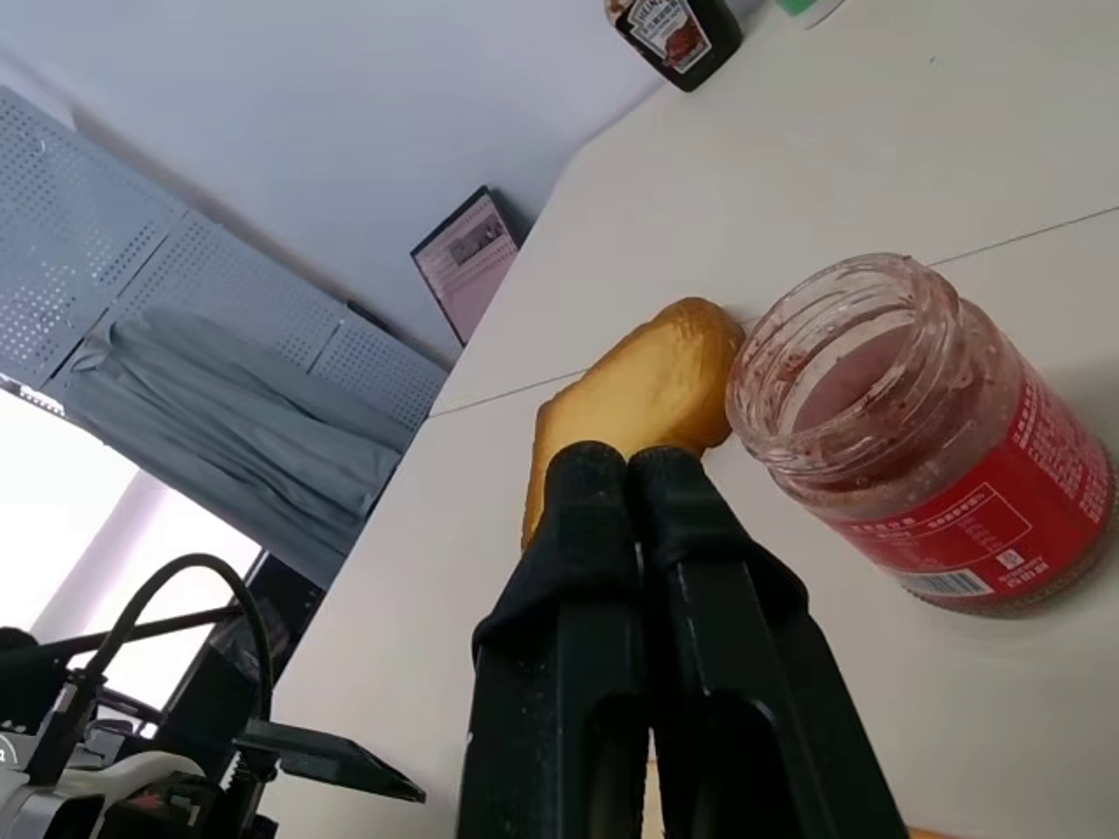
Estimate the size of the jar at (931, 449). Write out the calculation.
Real span: about 8.9 cm
Endpoints: (782, 300), (1065, 583)
Apparent span = sqrt((1065 - 782)^2 + (583 - 300)^2) = 400 px
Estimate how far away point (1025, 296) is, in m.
0.214
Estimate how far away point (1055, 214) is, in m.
0.222
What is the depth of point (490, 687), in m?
0.063
